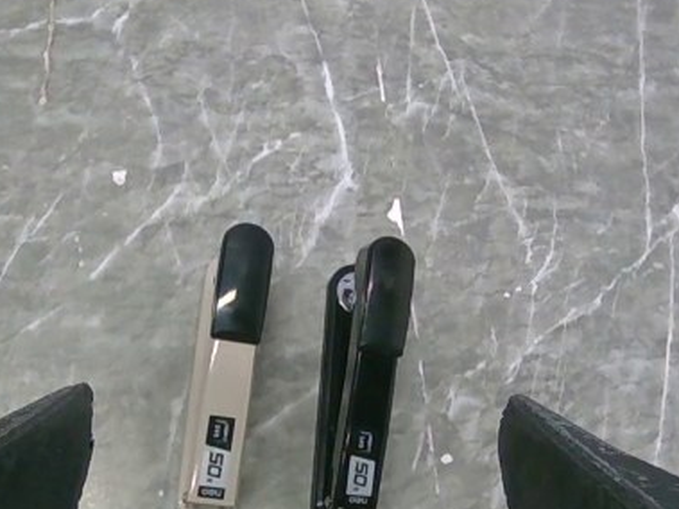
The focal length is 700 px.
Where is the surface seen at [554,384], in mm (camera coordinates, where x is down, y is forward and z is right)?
(84, 448, 138)

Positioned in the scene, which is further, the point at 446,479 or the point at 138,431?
the point at 446,479

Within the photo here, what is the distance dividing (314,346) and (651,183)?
30.8cm

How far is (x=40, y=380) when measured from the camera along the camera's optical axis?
0.361 meters

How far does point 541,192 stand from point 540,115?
0.069 metres

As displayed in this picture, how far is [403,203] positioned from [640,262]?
7.19 inches

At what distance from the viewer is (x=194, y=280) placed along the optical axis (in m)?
0.410

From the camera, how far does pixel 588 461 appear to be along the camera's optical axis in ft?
0.333

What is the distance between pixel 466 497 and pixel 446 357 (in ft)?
0.280

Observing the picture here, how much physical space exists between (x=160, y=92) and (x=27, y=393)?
0.690 feet

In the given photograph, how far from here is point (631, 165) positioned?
552 mm

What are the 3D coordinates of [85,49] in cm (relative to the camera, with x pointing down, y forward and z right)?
(-13.1, 45.9, -16.4)

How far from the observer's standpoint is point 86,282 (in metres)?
0.392

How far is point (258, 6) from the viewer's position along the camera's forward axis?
515 millimetres

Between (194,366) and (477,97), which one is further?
(477,97)

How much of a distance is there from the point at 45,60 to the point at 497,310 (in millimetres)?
329

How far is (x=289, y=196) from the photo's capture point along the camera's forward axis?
1.489ft

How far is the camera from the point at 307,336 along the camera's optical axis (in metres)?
0.415

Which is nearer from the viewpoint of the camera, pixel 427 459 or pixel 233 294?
pixel 233 294

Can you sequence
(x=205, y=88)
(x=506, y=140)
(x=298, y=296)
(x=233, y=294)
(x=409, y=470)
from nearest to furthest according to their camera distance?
(x=233, y=294), (x=409, y=470), (x=298, y=296), (x=205, y=88), (x=506, y=140)

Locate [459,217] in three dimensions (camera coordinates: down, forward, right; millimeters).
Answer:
(-24, 484, 81)

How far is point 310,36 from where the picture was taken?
51.6 cm

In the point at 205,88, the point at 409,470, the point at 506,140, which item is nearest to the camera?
the point at 409,470
